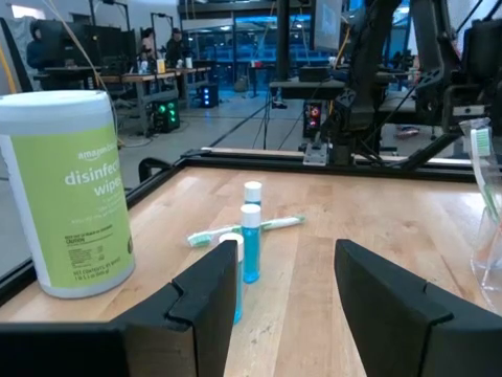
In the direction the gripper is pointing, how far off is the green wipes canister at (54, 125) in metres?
About 0.216 metres along the axis.

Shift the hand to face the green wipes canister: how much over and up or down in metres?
Approximately 0.195 metres left and 0.007 metres up.

